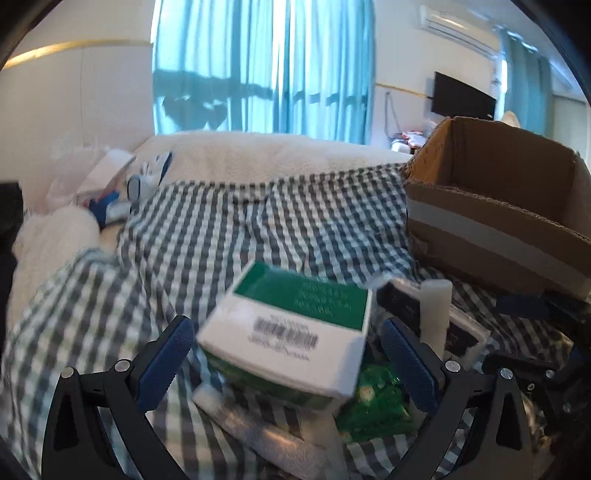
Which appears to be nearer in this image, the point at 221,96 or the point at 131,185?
the point at 131,185

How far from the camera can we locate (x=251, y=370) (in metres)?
0.105

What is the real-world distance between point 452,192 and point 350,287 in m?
0.140

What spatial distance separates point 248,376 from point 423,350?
3.58 inches

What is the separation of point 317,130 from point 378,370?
2287 millimetres

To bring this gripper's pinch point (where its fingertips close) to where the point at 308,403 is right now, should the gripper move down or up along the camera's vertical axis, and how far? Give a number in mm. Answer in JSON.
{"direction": "down", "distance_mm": 55}

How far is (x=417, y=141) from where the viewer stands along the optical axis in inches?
55.85

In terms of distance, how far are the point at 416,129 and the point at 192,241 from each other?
7.184 ft

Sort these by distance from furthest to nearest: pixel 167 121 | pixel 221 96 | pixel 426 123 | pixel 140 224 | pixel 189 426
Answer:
pixel 426 123 > pixel 221 96 > pixel 167 121 > pixel 140 224 > pixel 189 426

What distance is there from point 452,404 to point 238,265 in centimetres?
23.5

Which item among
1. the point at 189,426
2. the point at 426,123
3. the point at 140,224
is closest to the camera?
the point at 189,426

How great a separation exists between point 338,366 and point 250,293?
0.225ft

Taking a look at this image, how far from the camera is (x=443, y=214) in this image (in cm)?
19.1

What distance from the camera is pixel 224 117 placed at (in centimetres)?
112.1

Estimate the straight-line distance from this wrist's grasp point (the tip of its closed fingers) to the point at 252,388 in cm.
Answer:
6.5

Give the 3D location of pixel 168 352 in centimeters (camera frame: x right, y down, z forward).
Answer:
(-4.7, 4.0, 7.7)

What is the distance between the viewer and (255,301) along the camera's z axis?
135mm

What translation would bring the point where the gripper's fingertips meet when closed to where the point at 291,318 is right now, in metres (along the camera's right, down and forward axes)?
(0.003, 0.002, -0.004)

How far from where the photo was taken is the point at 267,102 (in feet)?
5.740

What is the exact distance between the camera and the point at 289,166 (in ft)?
1.399

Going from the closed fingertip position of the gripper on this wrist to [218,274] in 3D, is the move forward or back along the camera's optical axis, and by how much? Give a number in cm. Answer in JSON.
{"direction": "forward", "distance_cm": 11.7}

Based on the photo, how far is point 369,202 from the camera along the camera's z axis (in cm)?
35.8

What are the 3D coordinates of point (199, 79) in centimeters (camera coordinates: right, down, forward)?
(-43.5, -87.0, 83.8)

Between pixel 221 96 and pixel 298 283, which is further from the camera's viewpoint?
pixel 221 96

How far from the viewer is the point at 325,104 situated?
6.016 ft

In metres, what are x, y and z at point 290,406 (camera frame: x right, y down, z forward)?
(0.003, 0.114, 0.142)

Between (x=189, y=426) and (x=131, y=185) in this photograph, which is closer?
(x=189, y=426)
